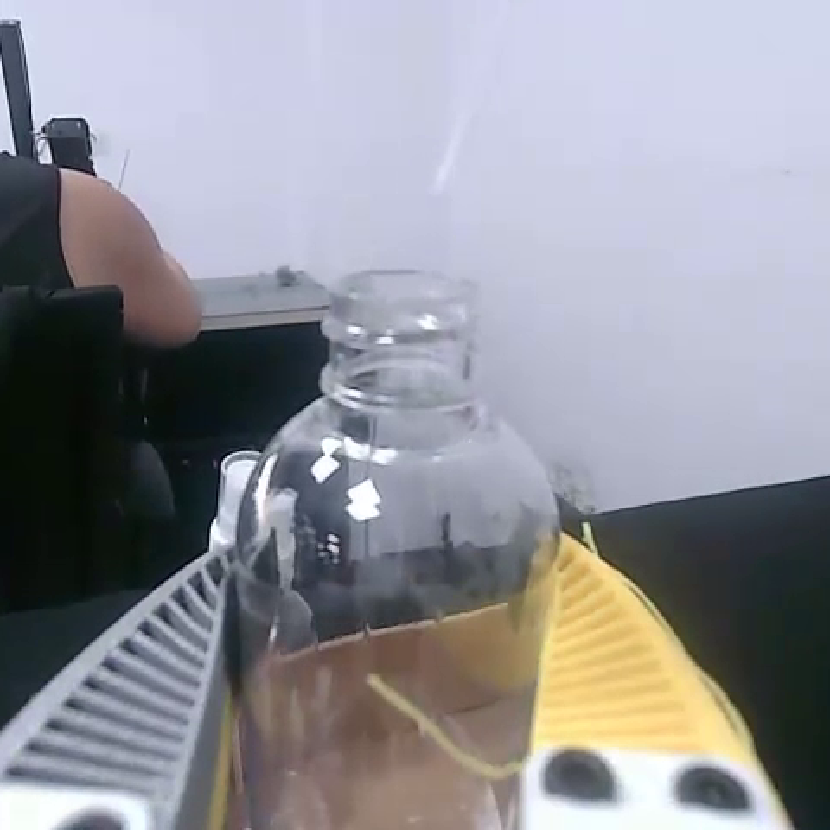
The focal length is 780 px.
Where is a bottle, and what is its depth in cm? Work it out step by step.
Location: (400, 526)
Edges: (236, 550), (554, 550)
Size in pixels = 554 − 236 = 318 px
Real size ≈ 4.4 cm
Depth = focal length × real size / size in pixels = 780 × 4.4 / 318 = 10.8 cm
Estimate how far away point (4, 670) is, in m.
0.399
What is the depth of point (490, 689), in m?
0.104
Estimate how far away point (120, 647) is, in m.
0.096
